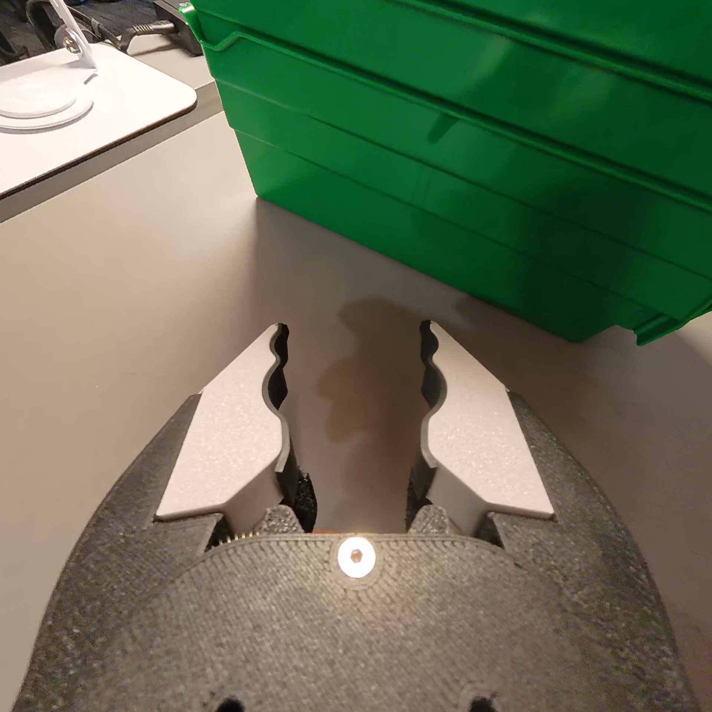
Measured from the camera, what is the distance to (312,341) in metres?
0.187

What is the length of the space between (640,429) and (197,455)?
23.6 centimetres

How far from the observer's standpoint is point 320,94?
14.2cm

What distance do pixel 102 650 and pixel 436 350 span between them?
0.105m

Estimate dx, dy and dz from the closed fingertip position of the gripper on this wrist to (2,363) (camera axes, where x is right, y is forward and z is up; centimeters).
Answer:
(-19.3, 1.0, -2.0)

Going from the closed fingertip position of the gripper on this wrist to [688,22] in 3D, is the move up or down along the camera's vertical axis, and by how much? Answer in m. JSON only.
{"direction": "up", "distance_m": 0.077}

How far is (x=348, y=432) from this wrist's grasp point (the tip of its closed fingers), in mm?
59

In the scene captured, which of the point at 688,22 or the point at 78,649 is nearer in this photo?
the point at 78,649

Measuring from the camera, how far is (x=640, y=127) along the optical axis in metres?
0.102

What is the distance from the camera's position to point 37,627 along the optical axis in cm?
11.8

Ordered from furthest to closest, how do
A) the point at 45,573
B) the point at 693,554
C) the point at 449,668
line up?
the point at 693,554, the point at 45,573, the point at 449,668

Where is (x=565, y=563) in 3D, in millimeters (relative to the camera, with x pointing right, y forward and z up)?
(37, 53, -37)

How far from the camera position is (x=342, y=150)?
0.532 feet

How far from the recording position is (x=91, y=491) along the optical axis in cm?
14.0

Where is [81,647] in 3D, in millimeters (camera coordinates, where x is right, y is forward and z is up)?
(-40, 44, -43)

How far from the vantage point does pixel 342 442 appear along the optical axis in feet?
0.527

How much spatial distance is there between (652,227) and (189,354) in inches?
9.18

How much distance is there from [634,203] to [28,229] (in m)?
0.348

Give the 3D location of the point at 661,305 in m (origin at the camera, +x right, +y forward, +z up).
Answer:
(0.153, 0.150, 0.026)

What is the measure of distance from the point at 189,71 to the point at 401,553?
0.473m

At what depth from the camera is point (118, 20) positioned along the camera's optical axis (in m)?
2.104

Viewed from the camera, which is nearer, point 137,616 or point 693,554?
point 137,616

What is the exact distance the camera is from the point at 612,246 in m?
0.138

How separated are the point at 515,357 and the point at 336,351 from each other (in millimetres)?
117

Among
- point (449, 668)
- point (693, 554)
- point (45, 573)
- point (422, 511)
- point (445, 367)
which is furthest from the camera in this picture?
point (693, 554)

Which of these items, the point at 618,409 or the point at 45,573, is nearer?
the point at 45,573

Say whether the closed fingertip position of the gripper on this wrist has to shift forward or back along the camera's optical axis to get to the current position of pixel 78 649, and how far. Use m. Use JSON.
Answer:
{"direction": "back", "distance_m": 0.108}
